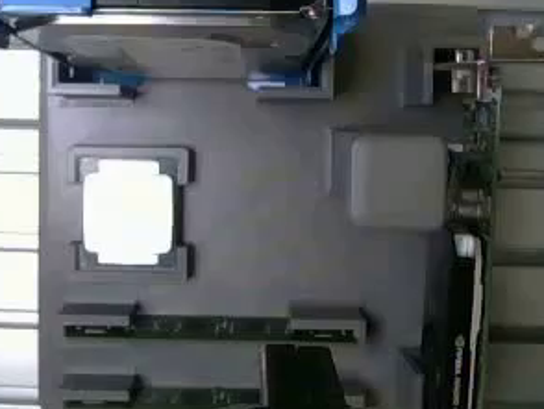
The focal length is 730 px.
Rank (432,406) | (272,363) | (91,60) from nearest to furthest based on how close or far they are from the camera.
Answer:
(272,363)
(91,60)
(432,406)

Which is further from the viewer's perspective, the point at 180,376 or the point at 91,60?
the point at 180,376

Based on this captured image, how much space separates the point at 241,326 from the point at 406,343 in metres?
0.081

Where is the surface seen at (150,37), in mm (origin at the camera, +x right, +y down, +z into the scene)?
(-39, -53, 229)

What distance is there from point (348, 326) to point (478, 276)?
0.251ft

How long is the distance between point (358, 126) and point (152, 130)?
0.099 metres

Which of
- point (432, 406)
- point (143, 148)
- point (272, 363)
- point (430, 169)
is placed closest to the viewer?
point (272, 363)

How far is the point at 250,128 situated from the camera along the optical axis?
1.159 feet

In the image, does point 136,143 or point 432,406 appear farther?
point 136,143

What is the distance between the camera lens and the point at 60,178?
13.94 inches

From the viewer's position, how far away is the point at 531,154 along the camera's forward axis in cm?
36.7

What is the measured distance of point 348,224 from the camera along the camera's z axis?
359 millimetres

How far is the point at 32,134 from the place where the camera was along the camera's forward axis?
14.14 inches

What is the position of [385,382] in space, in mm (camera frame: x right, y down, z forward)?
(55, 87, 366)

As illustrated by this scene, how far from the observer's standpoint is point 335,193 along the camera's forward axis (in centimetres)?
35.3

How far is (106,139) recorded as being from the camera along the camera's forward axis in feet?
1.154

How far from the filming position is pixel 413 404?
1.109ft

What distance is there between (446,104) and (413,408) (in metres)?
0.141

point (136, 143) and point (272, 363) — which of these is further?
point (136, 143)

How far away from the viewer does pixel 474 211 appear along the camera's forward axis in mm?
293

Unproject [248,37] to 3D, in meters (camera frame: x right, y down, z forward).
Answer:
(-0.007, -0.053, 0.228)

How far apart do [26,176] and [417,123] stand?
0.195 m

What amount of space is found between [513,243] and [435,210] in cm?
16.8
